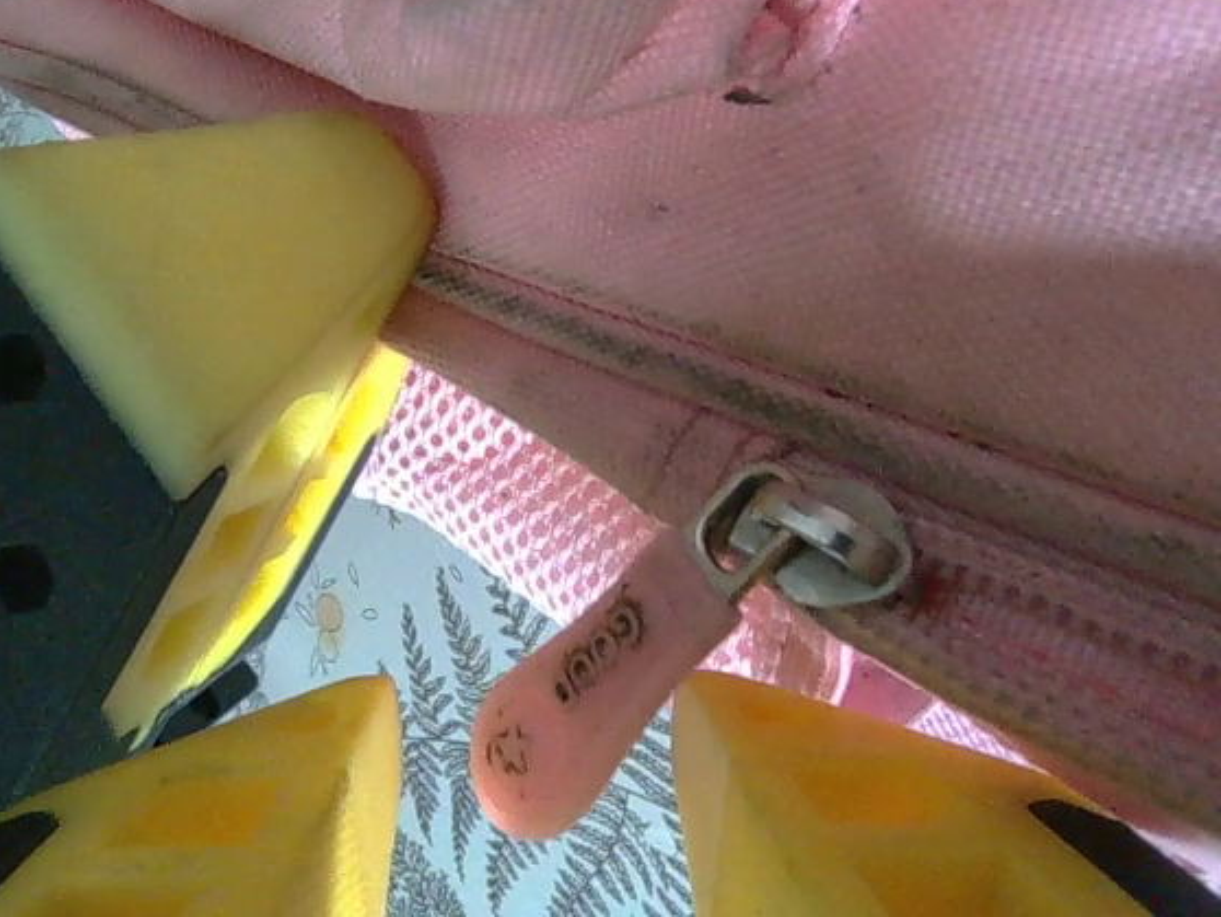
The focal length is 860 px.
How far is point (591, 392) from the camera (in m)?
0.081
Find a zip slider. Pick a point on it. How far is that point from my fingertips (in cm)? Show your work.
Where the fingertips would meet: at (538, 716), depth ≈ 9.3 cm
Zip slider: at (556, 725), depth ≈ 7.6 cm
Ahead = object depth - fingertip depth = 7.6 - 9.3 = -1.7 cm
Right of the fingertips ≈ 0.1 cm
Down from the fingertips ≈ -0.6 cm
Distance = sqrt(ahead^2 + right^2 + down^2) = sqrt((-1.7)^2 + 0.1^2 + (-0.6)^2) = 1.8 cm
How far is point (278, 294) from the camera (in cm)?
7.5
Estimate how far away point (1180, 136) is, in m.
0.054
